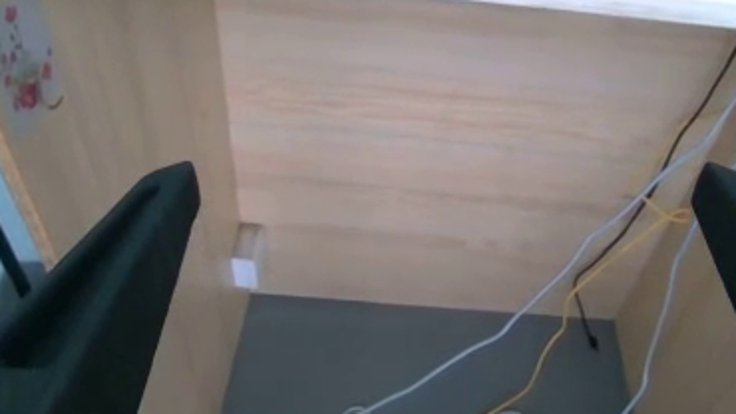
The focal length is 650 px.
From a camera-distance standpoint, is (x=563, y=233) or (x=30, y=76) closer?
(x=30, y=76)

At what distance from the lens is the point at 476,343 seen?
1.29 m

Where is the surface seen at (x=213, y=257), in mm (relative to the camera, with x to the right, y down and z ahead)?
(-232, 77, 1037)

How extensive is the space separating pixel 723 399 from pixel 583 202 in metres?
0.36

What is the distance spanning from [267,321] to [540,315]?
1.750ft

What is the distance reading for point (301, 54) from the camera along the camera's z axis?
95.0cm

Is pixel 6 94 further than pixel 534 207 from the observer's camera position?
No

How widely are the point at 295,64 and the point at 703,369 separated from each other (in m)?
0.75

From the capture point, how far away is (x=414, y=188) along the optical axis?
1118 millimetres

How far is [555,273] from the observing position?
4.102ft

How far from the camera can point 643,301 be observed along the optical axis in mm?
1208

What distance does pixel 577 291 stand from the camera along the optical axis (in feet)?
4.19

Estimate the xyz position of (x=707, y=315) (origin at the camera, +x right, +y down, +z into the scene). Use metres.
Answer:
(0.510, 0.164, 0.995)

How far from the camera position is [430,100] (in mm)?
991

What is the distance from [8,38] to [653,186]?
93.6cm

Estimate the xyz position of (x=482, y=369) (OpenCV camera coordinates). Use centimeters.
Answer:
(21.4, 30.3, 125.6)

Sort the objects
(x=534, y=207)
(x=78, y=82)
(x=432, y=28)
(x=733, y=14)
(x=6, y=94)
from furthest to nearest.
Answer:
(x=534, y=207) → (x=432, y=28) → (x=78, y=82) → (x=6, y=94) → (x=733, y=14)

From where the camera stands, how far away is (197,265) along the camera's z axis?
3.112 ft

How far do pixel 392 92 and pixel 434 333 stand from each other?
0.53 metres

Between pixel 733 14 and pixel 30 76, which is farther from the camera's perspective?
pixel 30 76

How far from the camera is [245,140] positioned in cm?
106.4

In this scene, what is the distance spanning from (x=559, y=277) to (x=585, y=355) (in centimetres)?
16.3

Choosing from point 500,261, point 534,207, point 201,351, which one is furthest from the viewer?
point 500,261
